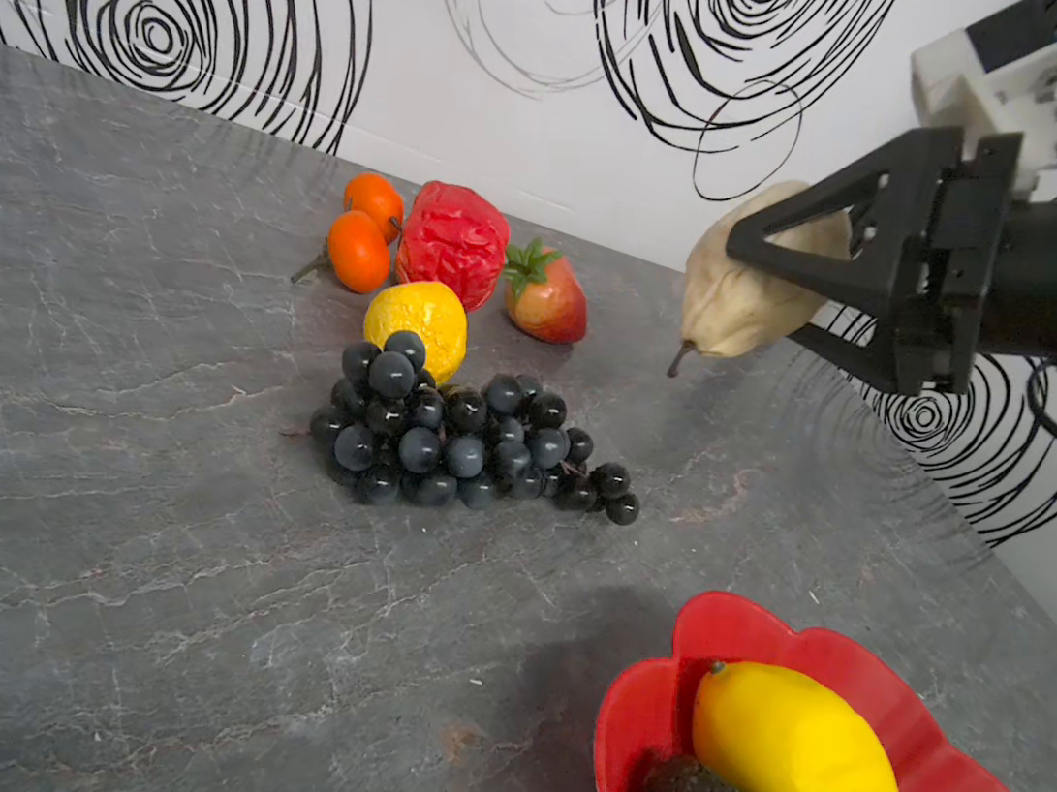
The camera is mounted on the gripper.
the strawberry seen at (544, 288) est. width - 5 cm
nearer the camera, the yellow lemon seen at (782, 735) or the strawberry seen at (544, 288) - the yellow lemon
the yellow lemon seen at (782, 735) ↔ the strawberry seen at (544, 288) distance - 29 cm
